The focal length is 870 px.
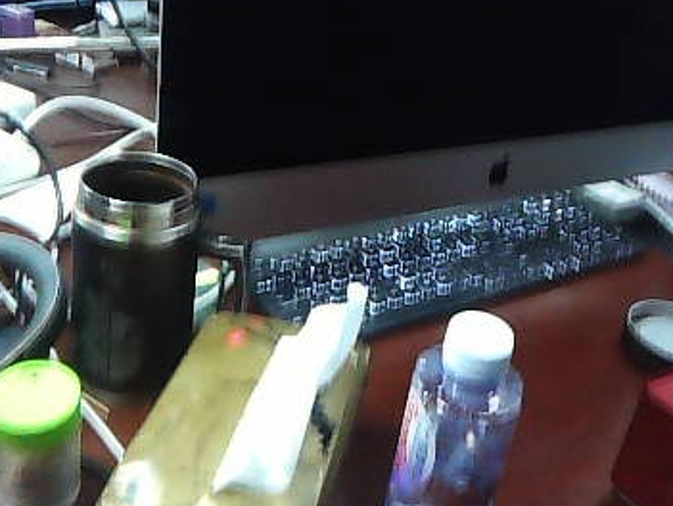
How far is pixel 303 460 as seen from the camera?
458mm

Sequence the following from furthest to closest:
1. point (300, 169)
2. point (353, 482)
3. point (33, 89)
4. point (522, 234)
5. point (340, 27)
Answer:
1. point (33, 89)
2. point (522, 234)
3. point (300, 169)
4. point (340, 27)
5. point (353, 482)

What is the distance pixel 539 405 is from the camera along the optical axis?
2.221 ft

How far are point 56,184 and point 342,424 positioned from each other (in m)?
0.40

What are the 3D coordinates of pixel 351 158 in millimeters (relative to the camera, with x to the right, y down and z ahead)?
(12, -76, 696)

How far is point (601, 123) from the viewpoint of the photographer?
0.83 m

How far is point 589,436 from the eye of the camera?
0.65 meters

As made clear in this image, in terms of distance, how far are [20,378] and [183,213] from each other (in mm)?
139

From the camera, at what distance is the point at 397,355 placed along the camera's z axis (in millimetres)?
701

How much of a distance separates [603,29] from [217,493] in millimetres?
543

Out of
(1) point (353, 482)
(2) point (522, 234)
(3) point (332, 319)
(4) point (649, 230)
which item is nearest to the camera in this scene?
(3) point (332, 319)

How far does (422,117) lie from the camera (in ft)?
2.33

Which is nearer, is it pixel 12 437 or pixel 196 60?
pixel 12 437

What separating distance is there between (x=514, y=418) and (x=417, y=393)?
0.05 m

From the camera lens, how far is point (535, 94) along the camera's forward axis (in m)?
0.76

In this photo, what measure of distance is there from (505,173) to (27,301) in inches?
16.83

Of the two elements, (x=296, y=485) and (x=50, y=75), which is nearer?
(x=296, y=485)

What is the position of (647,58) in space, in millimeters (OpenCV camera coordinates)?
(292, -183, 815)

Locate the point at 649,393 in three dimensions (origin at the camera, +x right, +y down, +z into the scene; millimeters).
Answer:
(197, 89, 555)

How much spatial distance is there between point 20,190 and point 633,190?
663 mm

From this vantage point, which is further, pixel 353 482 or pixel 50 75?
pixel 50 75

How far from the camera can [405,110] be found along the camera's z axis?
2.288ft

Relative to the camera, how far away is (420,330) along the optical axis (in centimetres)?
73.5
